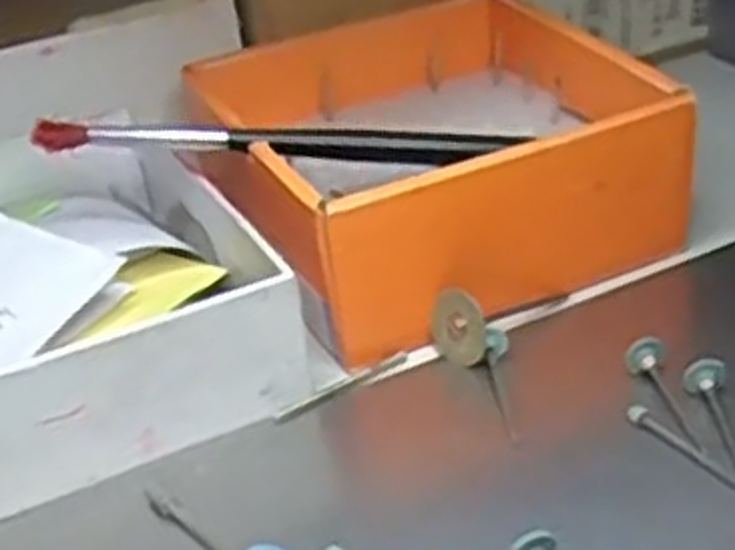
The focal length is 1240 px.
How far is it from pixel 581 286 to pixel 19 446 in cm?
16.6

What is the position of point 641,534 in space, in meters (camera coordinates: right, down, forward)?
(0.061, 0.058, 0.270)

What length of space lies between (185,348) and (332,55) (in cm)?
15.4

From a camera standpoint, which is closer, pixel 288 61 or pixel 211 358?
pixel 211 358

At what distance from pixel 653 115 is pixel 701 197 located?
8.9 centimetres

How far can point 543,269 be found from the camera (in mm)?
358

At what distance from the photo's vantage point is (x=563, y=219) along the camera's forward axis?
13.82 inches

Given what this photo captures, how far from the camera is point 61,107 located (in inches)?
16.36

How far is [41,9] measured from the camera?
1.553 ft

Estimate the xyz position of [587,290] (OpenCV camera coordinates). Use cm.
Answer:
(6.5, 0.4, 36.7)

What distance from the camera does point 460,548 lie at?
0.898 ft

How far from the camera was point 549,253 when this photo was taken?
1.164ft

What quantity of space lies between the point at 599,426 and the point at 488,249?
0.062 m

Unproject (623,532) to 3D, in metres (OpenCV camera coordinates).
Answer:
(0.057, 0.058, 0.271)

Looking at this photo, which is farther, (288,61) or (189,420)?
(288,61)

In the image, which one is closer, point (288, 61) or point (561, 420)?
point (561, 420)

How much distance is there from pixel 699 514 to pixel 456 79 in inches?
8.48

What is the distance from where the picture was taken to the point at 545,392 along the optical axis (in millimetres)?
329

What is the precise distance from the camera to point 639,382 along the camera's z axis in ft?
1.057

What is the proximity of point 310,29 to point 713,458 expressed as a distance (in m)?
0.216

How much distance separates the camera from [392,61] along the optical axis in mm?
439
